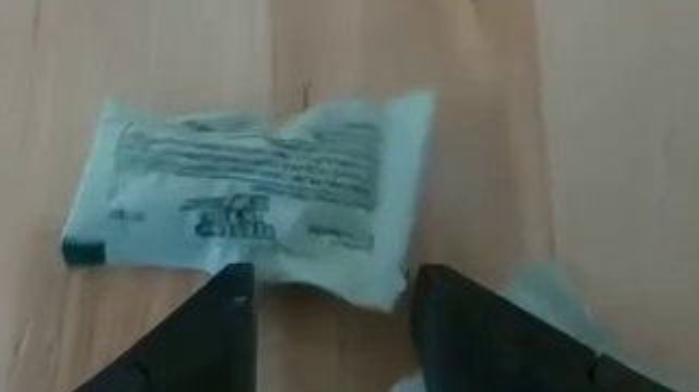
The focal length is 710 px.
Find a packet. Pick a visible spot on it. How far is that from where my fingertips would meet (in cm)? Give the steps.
Where the fingertips would meet: at (341, 296), depth ≈ 11.0 cm
Packet: at (214, 190), depth ≈ 10.1 cm
Ahead = object depth - fingertip depth = 10.1 - 11.0 = -0.9 cm
Right of the fingertips ≈ -1.9 cm
Down from the fingertips ≈ -1.7 cm
Total distance = √(ahead² + right² + down²) = √((-0.9)² + (-1.9)² + (-1.7)²) = 2.7 cm
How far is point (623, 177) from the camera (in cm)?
10.0
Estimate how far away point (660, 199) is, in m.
0.099
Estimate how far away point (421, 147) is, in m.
0.099
